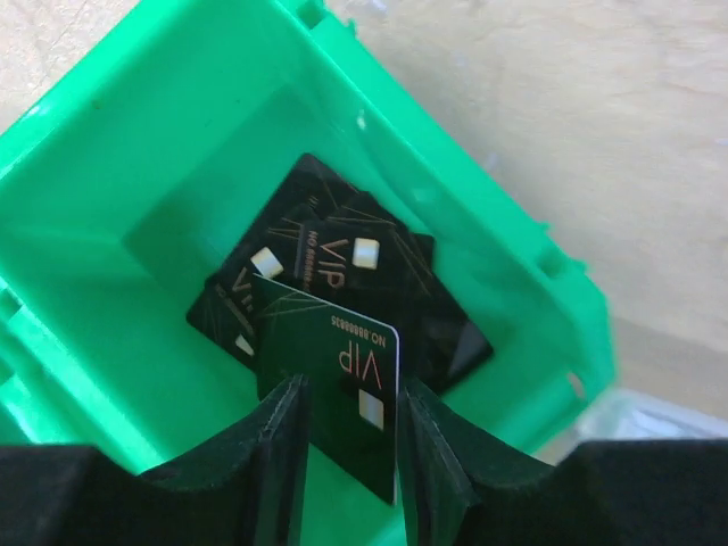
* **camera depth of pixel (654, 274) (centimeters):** 20
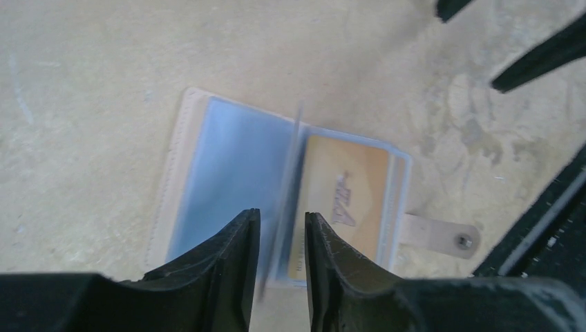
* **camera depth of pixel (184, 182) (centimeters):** 17
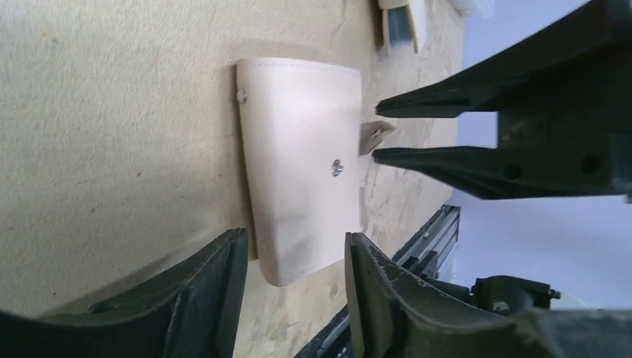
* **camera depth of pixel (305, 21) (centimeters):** 21
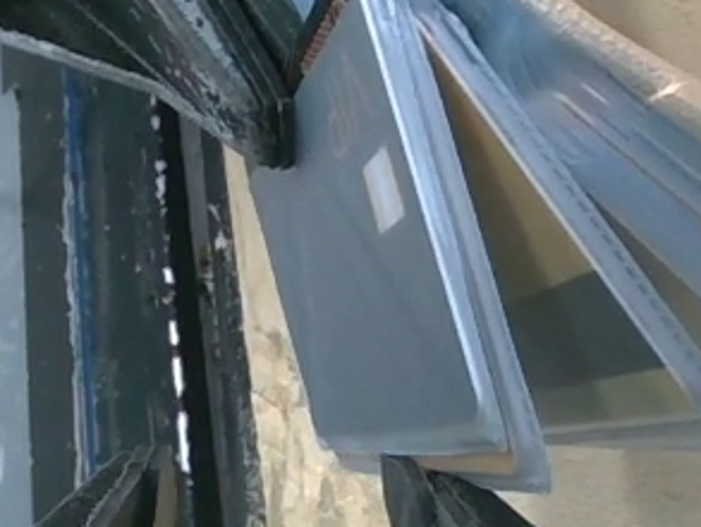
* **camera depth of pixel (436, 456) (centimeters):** 13
